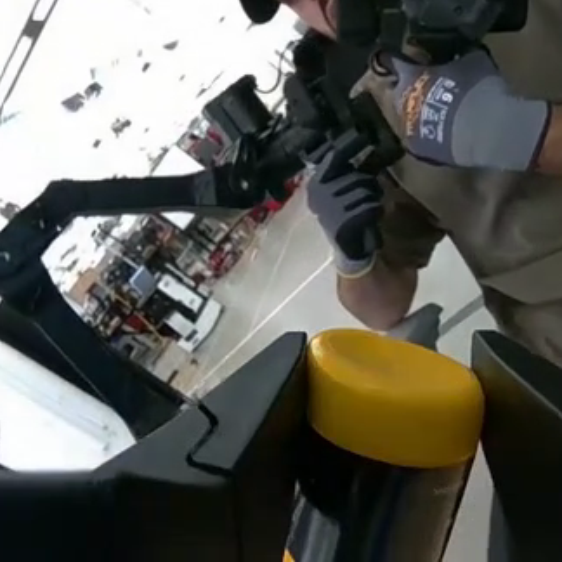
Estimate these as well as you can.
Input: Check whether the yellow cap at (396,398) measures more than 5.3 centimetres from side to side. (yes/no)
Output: no
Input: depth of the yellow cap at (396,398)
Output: The yellow cap at (396,398) sits 87 millimetres from the camera.
